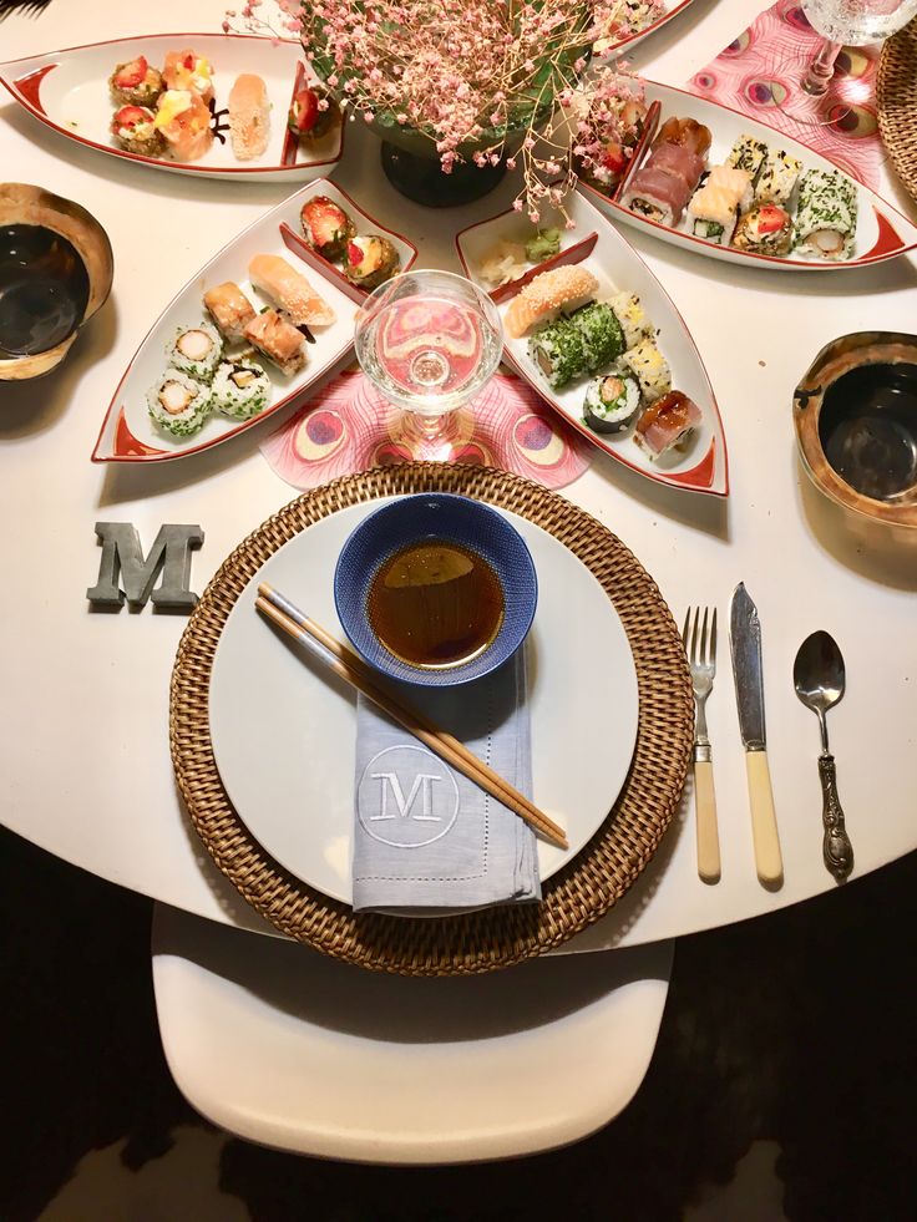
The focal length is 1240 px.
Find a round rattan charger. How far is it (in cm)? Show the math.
Position in the image: (491, 923)
Endpoints: (188, 804), (689, 691)
Apparent span = √((689 − 188)² + (804 − 691)²) = 514 px
True span ≈ 32.1 cm
Distance from the camera = focal length × true span / apparent span = 1240 × 32.1 / 514 = 77.4 cm
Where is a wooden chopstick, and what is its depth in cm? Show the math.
Position in the image: (400, 711)
Endpoints: (258, 592), (567, 846)
Apparent span = √((567 − 258)² + (846 − 592)²) = 400 px
True span ≈ 25.0 cm
Distance from the camera = focal length × true span / apparent span = 1240 × 25.0 / 400 = 77.5 cm
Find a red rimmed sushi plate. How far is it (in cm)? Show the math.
Position in the image: (190, 313)
Endpoints: (92, 460), (366, 213)
Apparent span = √((366 − 92)² + (460 − 213)²) = 369 px
True span ≈ 25.9 cm
Distance from the camera = focal length × true span / apparent span = 1240 × 25.9 / 369 = 87.0 cm
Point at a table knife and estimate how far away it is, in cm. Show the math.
Position in the image: (754, 731)
Endpoints: (739, 584), (769, 881)
Apparent span = √((769 − 739)² + (881 − 584)²) = 299 px
True span ≈ 19.9 cm
Distance from the camera = focal length × true span / apparent span = 1240 × 19.9 / 299 = 82.5 cm
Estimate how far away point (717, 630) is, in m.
0.849
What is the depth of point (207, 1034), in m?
0.799
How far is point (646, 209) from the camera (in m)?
0.912
